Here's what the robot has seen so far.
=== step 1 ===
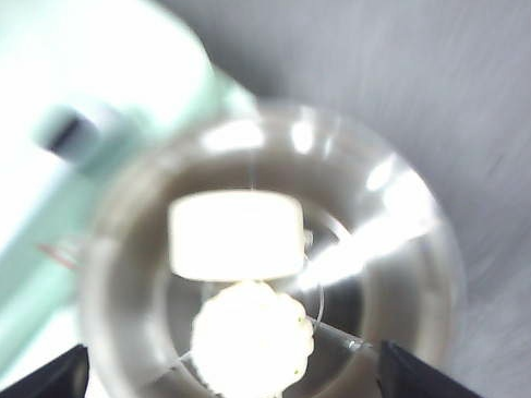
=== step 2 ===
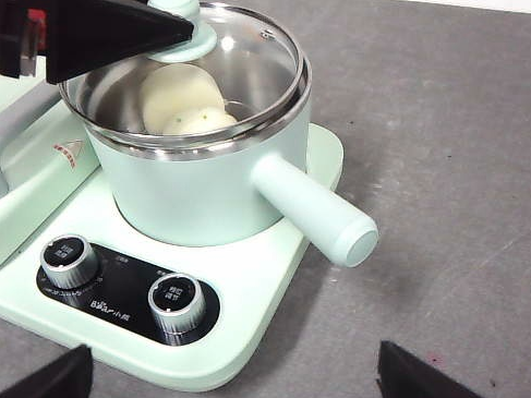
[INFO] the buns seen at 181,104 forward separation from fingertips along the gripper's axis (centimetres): 26.5
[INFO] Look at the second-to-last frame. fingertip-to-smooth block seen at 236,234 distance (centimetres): 9.6
